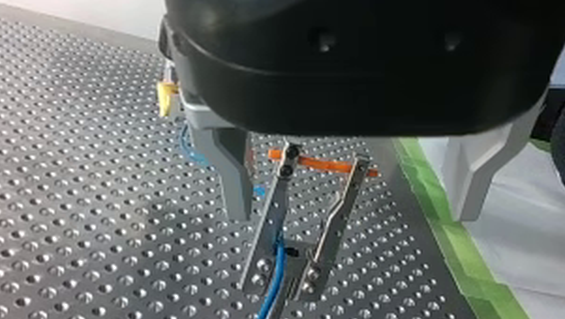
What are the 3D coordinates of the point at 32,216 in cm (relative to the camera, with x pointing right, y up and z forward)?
(-16.6, -3.8, 38.9)

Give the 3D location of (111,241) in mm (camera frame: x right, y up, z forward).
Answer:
(-114, -55, 387)

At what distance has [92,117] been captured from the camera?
0.547 m

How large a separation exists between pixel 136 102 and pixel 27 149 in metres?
0.160

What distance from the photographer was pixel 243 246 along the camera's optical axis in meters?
0.421

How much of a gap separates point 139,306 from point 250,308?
0.068 meters

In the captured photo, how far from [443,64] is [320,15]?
0.019 meters

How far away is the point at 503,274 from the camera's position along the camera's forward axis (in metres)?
0.489

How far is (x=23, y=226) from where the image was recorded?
1.241ft

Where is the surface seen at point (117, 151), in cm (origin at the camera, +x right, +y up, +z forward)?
(-14.4, 0.7, 50.5)

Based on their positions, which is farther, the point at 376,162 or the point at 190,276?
the point at 376,162

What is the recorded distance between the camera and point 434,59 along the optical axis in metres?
0.080

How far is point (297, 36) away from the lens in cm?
7.8

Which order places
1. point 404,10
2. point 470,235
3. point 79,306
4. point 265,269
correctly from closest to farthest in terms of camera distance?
1. point 404,10
2. point 265,269
3. point 79,306
4. point 470,235

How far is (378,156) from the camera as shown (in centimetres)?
65.3

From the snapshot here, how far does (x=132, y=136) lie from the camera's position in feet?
1.756

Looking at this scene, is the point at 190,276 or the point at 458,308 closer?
the point at 190,276

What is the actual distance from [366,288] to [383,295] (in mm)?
14

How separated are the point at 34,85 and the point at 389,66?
0.560 m

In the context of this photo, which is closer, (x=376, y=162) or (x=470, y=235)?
(x=470, y=235)

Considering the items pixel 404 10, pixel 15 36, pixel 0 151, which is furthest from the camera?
pixel 15 36

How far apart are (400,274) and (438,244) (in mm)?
79

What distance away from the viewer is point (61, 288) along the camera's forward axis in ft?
1.105
